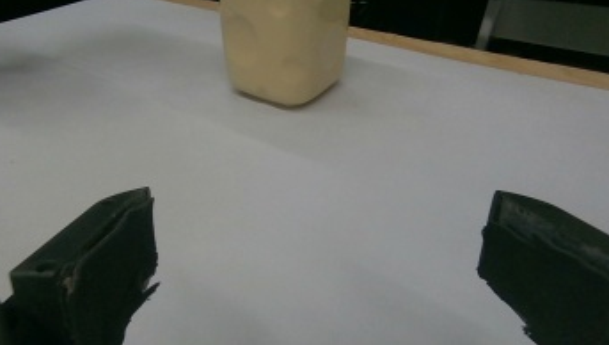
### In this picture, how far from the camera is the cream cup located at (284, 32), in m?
About 0.270 m

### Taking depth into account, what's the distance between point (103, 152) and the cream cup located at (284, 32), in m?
About 0.151 m

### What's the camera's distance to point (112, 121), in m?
About 0.295 m

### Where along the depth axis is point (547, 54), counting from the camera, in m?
About 1.642 m

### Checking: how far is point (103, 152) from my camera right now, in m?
About 0.263 m

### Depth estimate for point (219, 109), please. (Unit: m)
About 0.312 m

